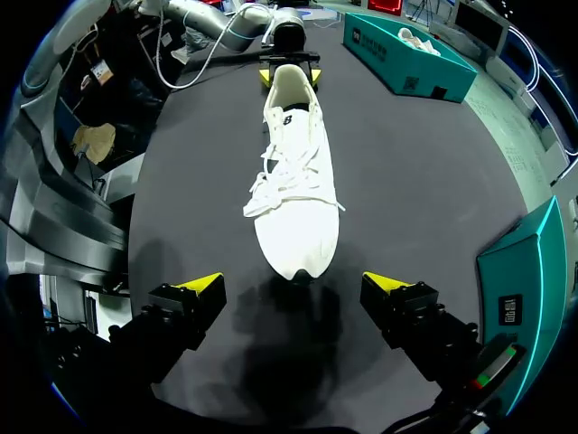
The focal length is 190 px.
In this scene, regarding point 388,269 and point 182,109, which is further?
point 182,109

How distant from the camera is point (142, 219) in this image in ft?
0.915

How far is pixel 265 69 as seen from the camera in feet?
1.048

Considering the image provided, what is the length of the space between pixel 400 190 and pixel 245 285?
0.877 feet

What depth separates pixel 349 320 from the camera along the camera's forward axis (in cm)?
20.5

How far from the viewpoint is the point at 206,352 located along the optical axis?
0.193 metres

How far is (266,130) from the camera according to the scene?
0.329 m

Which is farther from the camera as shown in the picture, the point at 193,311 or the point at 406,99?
the point at 406,99

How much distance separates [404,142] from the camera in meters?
0.301

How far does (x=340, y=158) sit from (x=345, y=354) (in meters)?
0.289

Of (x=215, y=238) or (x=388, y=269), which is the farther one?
(x=215, y=238)

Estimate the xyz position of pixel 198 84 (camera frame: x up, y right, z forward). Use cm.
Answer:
(37.1, -28.6, 43.7)

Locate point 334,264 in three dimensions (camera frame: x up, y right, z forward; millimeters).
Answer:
(-73, 53, 235)

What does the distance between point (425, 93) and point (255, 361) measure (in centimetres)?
65.9

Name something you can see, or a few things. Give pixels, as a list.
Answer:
- laces [290, 176]
- tongue [290, 118]

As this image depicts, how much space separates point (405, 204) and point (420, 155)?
11.9cm

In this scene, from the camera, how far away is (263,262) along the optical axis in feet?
0.794

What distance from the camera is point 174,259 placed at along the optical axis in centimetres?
24.9
